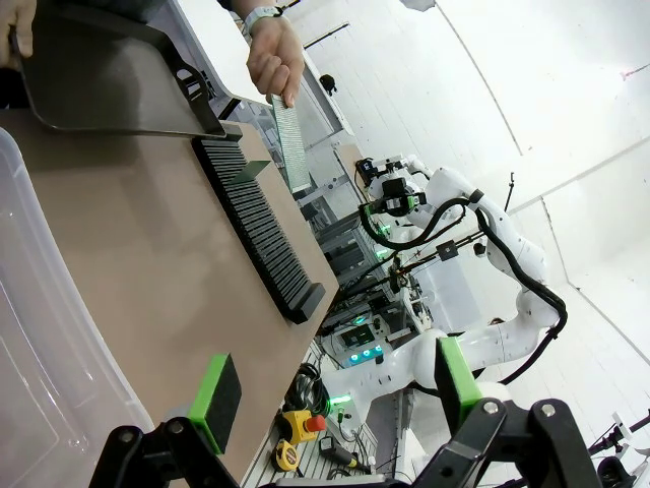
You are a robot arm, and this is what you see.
Measured from the camera, the closer of point (543, 390) and point (479, 212) is point (479, 212).
Of the pair point (387, 58) and point (301, 256), the one farther out is point (387, 58).
The camera sees point (74, 59) at a depth of 422 millimeters.
The depth of point (234, 340) is 593 millimeters.
The straight-line distance between point (74, 59) and point (234, 340) is 534 millimeters.
